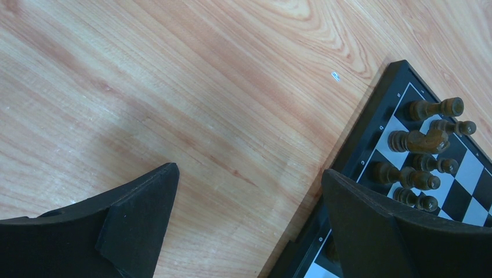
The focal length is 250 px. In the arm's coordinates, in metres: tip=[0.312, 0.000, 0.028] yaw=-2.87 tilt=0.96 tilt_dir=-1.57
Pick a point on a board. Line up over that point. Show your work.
Board: pixel (463, 193)
Spot straight below the gripper: (239, 170)
Offset right in the picture: about 0.215 m
Offset up in the picture: about -0.022 m
Picture right, in the arm's axes = (cos(yaw), sin(yaw)) = (cos(-2.87), sin(-2.87)) = (-0.963, -0.268)
Picture up, in the arm's axes = (-sin(yaw), cos(yaw)) = (0.268, -0.963)
Move = offset right * picture right + offset up * picture up = 0.215 * (-0.963, -0.268) + (-0.022) * (0.268, -0.963) = (-0.213, -0.036) m
Goal = tip + move = (0.312, 0.000) + (-0.213, -0.036) = (0.099, -0.036) m
Distance to move = sqrt((-0.213)^2 + (-0.036)^2) = 0.216 m
Already lined up (within 0.02 m)? 0.216 >= 0.02, so no
